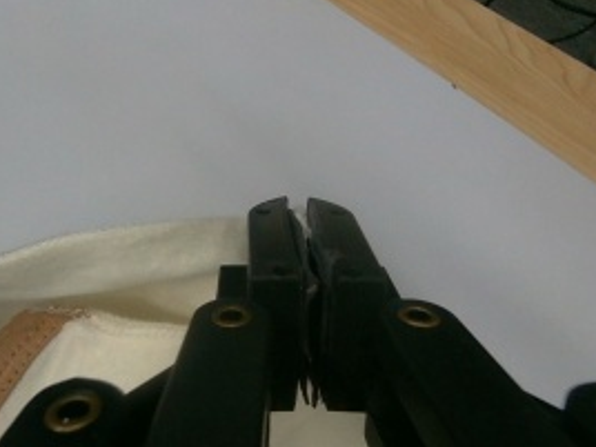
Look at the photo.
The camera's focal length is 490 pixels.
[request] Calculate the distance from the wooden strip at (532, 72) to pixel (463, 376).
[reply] approximately 308mm
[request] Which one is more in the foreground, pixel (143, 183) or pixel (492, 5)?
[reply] pixel (143, 183)
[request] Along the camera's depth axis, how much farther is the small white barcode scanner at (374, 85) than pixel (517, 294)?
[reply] no small white barcode scanner in view
